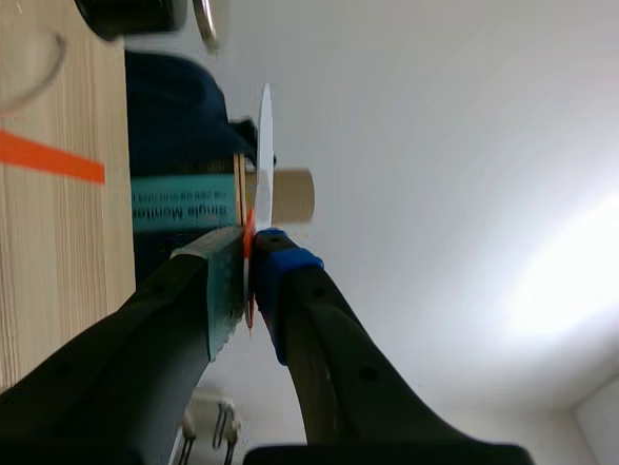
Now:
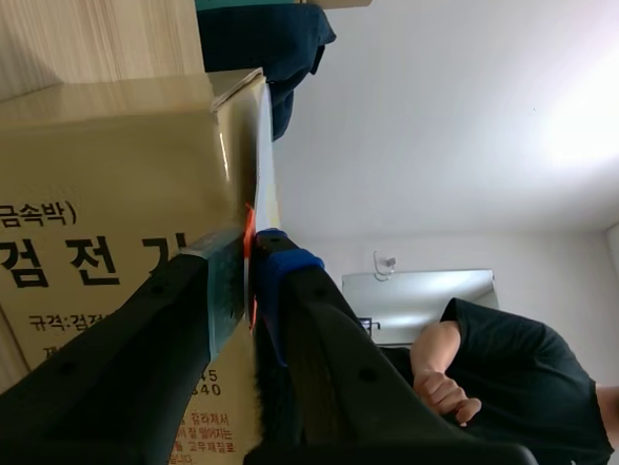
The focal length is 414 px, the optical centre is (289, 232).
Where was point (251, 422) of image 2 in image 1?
out of view
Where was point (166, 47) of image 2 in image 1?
[84, 287]
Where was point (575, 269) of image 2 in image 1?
[552, 453]
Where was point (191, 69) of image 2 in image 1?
[116, 297]
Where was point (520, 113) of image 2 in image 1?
[469, 296]
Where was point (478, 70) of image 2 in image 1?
[424, 258]
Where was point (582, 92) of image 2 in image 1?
[521, 279]
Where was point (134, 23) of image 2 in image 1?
[41, 278]
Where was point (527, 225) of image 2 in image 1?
[495, 402]
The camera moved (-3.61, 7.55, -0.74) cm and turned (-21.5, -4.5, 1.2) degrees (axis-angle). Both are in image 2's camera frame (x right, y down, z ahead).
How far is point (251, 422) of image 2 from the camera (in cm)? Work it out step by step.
In image 1: out of view, so can't triangulate
Depth ≈ 16.8 cm
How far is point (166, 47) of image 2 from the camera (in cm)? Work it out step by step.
In image 1: (84, 287)
Lens distortion: small
Corrected for the turn = (84, 287) rotated by (21.5, 4.5, -1.2) degrees = (119, 134)
Shift in y = 134 - 47 = 87 px
Pixels from centre = 134 - 232 = -98 px
Depth = (focal length × move down - pixels from centre × move ahead) / shift = (414 × 7.55 - (-98) × (-0.74)) / 87 = (3125.7 - 72.52) / 87 = 3053.18 / 87 = 35.1 cm
